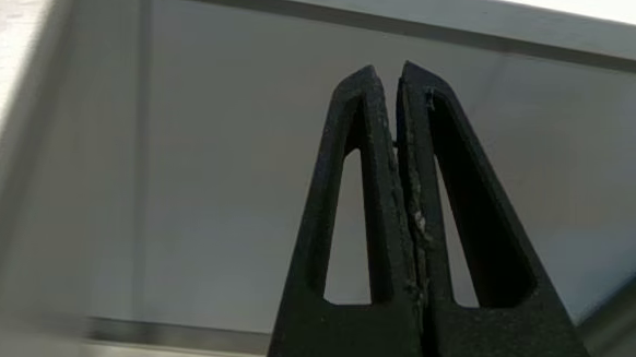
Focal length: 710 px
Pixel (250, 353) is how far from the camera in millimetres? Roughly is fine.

approx. 1224 mm

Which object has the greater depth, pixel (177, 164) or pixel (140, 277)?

pixel (140, 277)

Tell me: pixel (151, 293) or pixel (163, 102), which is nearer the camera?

pixel (163, 102)

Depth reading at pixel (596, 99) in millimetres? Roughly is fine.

approx. 694 mm

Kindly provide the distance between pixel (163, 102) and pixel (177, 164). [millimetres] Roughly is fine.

approx. 107 mm

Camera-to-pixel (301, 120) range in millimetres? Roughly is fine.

approx. 720 mm

